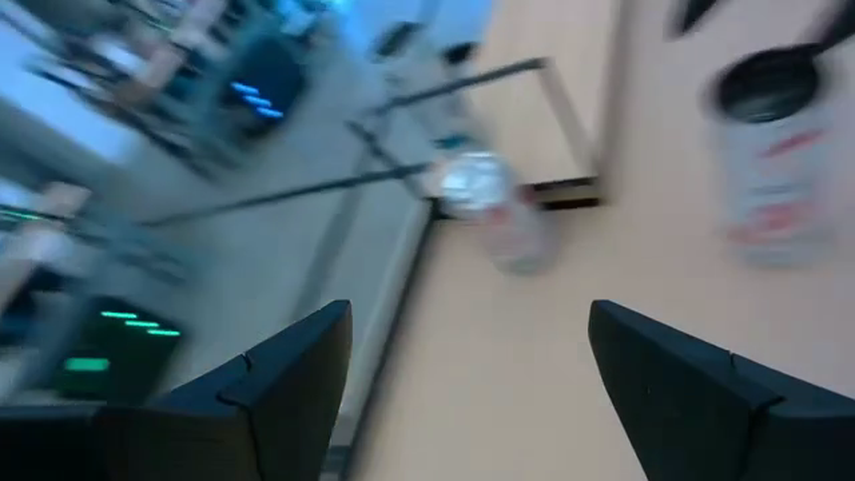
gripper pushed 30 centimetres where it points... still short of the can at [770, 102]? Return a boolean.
False
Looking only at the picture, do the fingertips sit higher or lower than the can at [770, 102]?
Lower.
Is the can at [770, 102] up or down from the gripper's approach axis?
Up.
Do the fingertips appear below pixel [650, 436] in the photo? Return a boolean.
False.
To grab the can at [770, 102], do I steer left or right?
Right.
